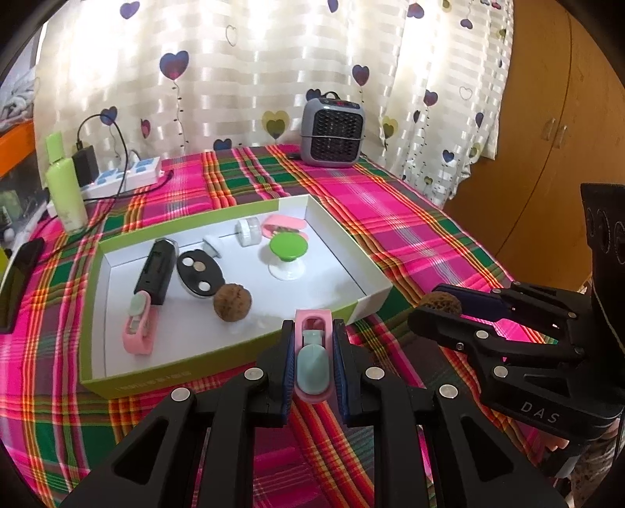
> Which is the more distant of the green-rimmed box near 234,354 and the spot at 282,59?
The spot at 282,59
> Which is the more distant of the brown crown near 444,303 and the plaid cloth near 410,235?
The plaid cloth
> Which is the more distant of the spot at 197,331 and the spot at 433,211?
The spot at 433,211
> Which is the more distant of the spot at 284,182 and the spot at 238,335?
The spot at 284,182
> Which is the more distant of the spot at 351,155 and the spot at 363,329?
The spot at 351,155
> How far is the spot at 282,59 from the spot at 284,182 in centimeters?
About 33.1 centimeters
